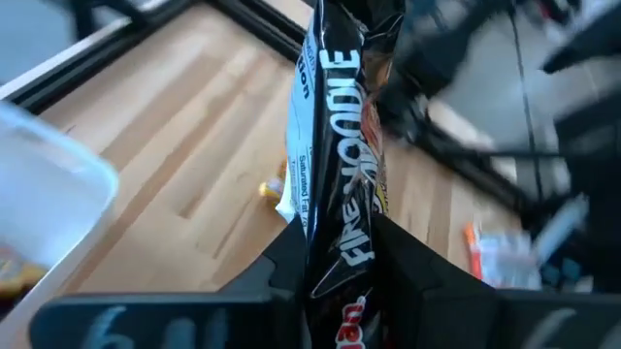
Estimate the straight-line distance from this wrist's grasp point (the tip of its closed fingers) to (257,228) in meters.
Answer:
0.27

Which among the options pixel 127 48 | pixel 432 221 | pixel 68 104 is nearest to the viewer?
pixel 68 104

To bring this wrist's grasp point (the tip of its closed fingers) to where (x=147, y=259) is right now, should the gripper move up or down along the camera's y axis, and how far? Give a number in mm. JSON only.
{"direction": "down", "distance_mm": 61}

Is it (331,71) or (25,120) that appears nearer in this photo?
(331,71)

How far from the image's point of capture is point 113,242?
296mm

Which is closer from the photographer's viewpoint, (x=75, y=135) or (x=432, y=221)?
(x=75, y=135)

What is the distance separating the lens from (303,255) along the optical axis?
0.08 meters

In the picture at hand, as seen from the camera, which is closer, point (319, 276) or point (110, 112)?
point (319, 276)

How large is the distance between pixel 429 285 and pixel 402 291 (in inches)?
0.49

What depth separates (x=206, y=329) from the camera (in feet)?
0.12

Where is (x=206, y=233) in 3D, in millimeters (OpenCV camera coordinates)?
(-115, 61, 341)

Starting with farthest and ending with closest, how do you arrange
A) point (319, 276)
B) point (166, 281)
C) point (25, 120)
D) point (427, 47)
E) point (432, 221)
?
point (432, 221) > point (427, 47) > point (166, 281) > point (25, 120) > point (319, 276)

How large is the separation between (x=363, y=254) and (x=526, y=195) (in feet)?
2.32

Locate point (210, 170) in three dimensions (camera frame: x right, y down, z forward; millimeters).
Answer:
(-123, -8, 378)

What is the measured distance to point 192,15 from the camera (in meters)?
0.48

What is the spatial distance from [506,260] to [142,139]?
0.55 m

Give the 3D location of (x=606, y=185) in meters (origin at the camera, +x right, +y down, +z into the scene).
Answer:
(0.489, 0.014, 0.517)

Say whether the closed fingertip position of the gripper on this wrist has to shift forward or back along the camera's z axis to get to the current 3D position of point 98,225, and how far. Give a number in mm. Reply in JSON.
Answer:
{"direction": "forward", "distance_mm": 146}

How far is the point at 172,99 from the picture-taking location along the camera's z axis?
39.9 centimetres

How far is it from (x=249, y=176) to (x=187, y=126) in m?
0.10

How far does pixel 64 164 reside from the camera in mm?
265

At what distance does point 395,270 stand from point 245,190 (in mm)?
327

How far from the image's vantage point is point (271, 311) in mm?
44

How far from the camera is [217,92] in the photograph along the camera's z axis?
0.44m

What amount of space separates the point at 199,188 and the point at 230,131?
0.10 m

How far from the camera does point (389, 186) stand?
0.50m

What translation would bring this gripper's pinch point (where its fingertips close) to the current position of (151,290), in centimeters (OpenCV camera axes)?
(-16.1, 8.7, 18.3)
